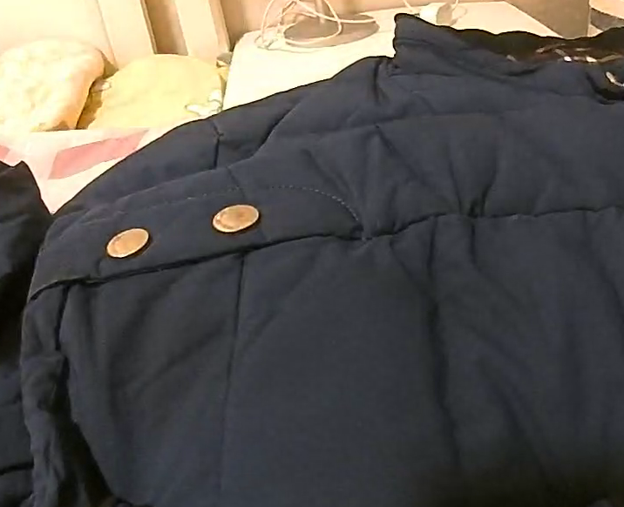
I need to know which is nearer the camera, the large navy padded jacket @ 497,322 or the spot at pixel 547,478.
The spot at pixel 547,478
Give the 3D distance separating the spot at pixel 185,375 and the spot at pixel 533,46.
270 mm
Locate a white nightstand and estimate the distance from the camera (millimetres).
331,43, 790 mm
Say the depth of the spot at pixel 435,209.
156 mm
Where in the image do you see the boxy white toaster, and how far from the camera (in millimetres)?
Boxy white toaster not visible
